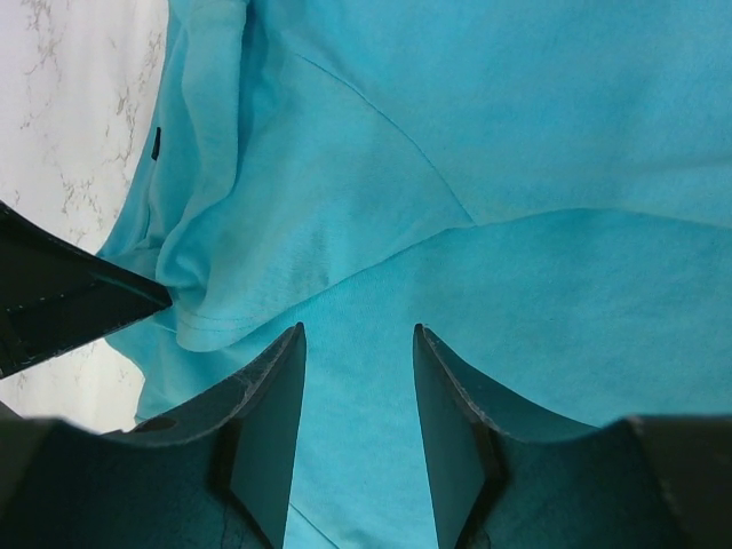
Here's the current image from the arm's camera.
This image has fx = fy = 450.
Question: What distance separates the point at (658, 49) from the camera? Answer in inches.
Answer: 5.7 in

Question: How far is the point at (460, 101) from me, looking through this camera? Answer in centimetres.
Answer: 17.2 cm

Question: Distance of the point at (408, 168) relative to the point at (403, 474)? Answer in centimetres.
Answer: 13.8 cm

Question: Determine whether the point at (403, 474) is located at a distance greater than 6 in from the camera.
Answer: yes

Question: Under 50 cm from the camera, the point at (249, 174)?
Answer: yes

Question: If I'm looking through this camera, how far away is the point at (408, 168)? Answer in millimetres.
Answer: 182 mm

